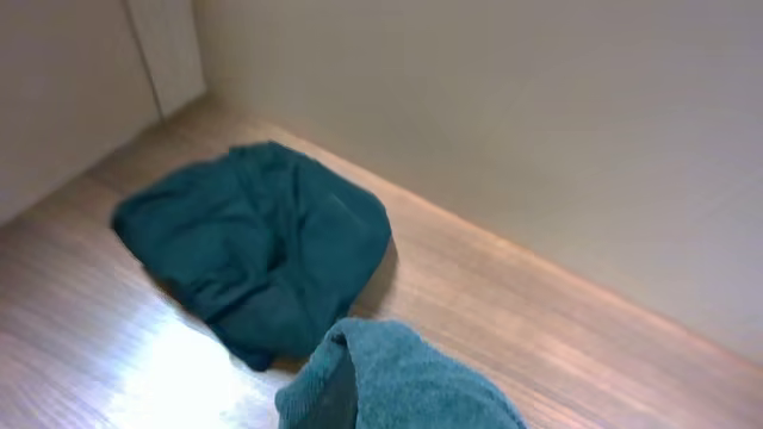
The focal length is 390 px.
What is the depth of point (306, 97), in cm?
67.7
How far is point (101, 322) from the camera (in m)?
0.486
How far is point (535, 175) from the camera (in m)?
0.573
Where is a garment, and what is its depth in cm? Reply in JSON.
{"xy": [253, 230], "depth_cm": 48.2}
